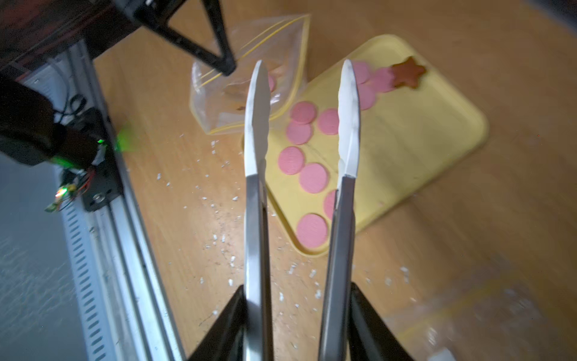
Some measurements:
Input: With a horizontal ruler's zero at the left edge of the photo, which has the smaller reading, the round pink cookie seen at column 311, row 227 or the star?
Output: The round pink cookie.
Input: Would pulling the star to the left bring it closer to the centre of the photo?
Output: Yes.
